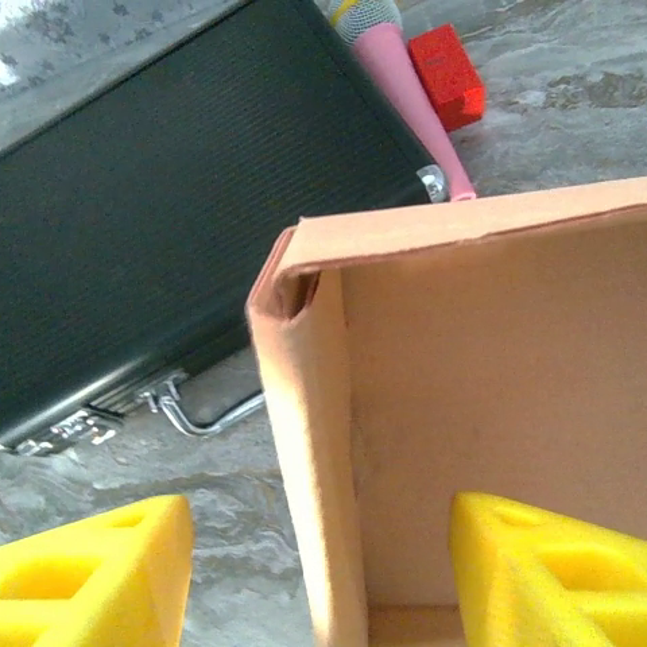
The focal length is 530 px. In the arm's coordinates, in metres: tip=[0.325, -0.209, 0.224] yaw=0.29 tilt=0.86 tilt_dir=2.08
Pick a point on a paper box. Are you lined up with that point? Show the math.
Paper box: pixel (520, 391)
Where the gripper would land if lowered straight down: (411, 533)
Gap right in the image: about 0.042 m
Gap up in the image: about 0.031 m
Image right, in the arm's axes = (cos(yaw), sin(yaw)) = (cos(0.29), sin(0.29)) = (0.958, 0.286)
Image up, in the arm's axes = (-sin(yaw), cos(yaw)) = (-0.286, 0.958)
Move = gap right * image right + gap up * image up = 0.042 * (0.958, 0.286) + 0.031 * (-0.286, 0.958) = (0.031, 0.042) m
New position = tip + move = (0.325, -0.209) + (0.031, 0.042) = (0.356, -0.167) m
Distance to move = sqrt(0.031^2 + 0.042^2) = 0.052 m
Lined up (within 0.02 m)? 0.052 >= 0.02, so no
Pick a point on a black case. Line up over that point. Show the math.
Black case: pixel (154, 229)
Where the gripper would land if lowered straight down: (411, 533)
Gap right in the image: about -0.131 m
Gap up in the image: about 0.163 m
Image right, in the arm's axes = (cos(yaw), sin(yaw)) = (cos(0.29), sin(0.29)) = (0.958, 0.286)
Image up, in the arm's axes = (-sin(yaw), cos(yaw)) = (-0.286, 0.958)
Move = gap right * image right + gap up * image up = -0.131 * (0.958, 0.286) + 0.163 * (-0.286, 0.958) = (-0.172, 0.119) m
New position = tip + move = (0.325, -0.209) + (-0.172, 0.119) = (0.153, -0.090) m
Distance to move = sqrt((-0.172)^2 + 0.119^2) = 0.209 m
Lined up already (within 0.02 m)? 0.209 >= 0.02, so no
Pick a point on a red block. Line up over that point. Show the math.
Red block: pixel (446, 74)
Where the gripper would land if lowered straight down: (411, 533)
Gap right in the image: about 0.043 m
Gap up in the image: about 0.266 m
Image right, in the arm's axes = (cos(yaw), sin(yaw)) = (cos(0.29), sin(0.29)) = (0.958, 0.286)
Image up, in the arm's axes = (-sin(yaw), cos(yaw)) = (-0.286, 0.958)
Move = gap right * image right + gap up * image up = 0.043 * (0.958, 0.286) + 0.266 * (-0.286, 0.958) = (-0.035, 0.267) m
New position = tip + move = (0.325, -0.209) + (-0.035, 0.267) = (0.290, 0.058) m
Distance to move = sqrt((-0.035)^2 + 0.267^2) = 0.269 m
Lined up already (within 0.02 m)? 0.269 >= 0.02, so no
